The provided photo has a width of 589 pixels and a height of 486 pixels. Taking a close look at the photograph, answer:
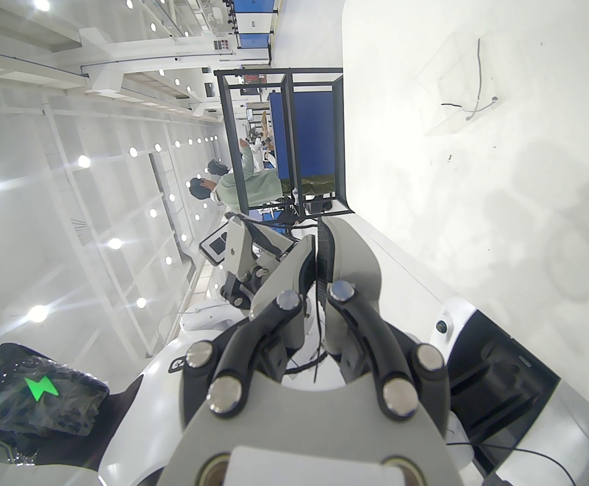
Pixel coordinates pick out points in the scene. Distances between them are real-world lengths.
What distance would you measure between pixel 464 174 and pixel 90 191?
524.0 cm

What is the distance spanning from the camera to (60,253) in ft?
11.087

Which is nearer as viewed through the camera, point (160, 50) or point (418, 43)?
point (418, 43)

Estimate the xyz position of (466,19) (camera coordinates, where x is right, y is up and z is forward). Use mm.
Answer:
(224, 293, 269)

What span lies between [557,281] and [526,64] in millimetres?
233

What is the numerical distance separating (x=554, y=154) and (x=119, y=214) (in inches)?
221.42

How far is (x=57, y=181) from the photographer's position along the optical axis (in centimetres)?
343.6

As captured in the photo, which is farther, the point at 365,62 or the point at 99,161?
the point at 99,161

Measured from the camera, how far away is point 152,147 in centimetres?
561.1

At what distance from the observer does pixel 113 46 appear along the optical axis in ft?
12.455

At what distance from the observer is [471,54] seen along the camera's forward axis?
275mm

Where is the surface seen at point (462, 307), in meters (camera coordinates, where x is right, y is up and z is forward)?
(0.601, -0.228, 0.806)

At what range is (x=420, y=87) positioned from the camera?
1.243 feet

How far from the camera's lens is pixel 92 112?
4.139 m

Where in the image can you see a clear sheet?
[432, 88]

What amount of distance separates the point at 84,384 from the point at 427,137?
748 millimetres

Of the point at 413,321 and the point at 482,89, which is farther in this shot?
the point at 413,321

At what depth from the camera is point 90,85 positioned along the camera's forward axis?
3.909 meters
